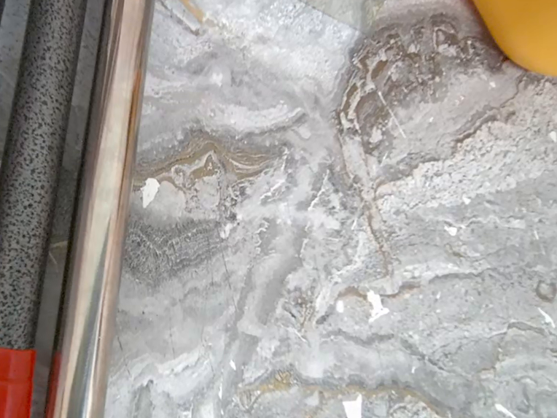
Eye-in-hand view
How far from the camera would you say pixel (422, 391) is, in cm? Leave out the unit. 24
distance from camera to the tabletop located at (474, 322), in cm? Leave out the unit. 26
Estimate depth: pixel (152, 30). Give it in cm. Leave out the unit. 20
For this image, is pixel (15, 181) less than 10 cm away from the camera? no
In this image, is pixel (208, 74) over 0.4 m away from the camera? no
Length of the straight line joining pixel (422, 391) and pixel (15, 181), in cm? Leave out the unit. 20
